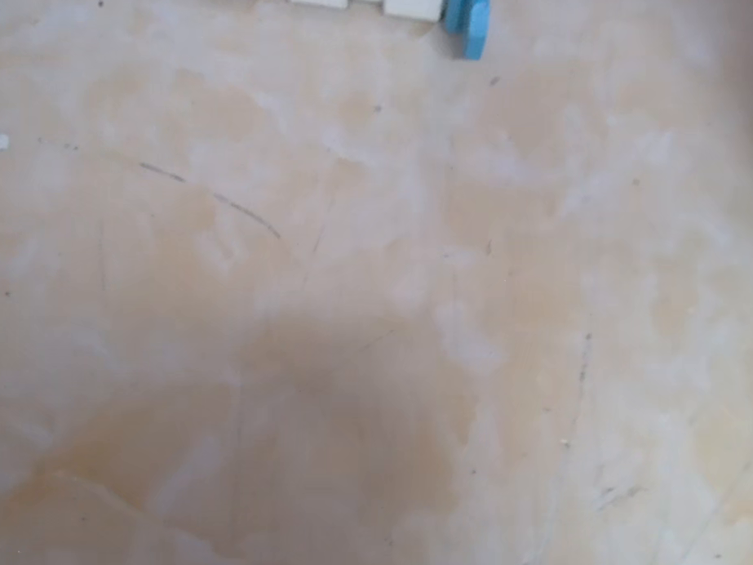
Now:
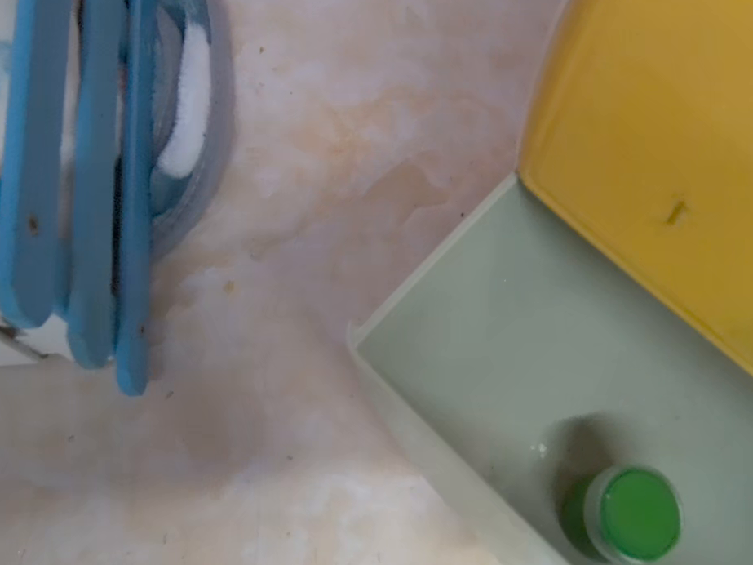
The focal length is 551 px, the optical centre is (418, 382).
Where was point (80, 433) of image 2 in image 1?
[388, 105]
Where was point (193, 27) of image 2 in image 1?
out of view
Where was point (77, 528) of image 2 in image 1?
[384, 215]
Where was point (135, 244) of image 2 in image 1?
out of view
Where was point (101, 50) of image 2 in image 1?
out of view
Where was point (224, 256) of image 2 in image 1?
out of view
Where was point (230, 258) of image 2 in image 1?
out of view
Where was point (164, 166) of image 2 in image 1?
out of view
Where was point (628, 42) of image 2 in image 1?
out of view
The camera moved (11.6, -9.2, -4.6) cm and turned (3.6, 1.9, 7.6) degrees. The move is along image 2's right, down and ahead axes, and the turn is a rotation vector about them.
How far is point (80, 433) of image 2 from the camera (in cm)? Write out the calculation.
In image 1: (388, 105)
Lens distortion: small, but non-square pixels can throw off triangulation
Depth ≈ 23.3 cm
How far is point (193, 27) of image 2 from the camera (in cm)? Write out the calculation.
In image 1: out of view, so can't triangulate
Depth ≈ 26.8 cm
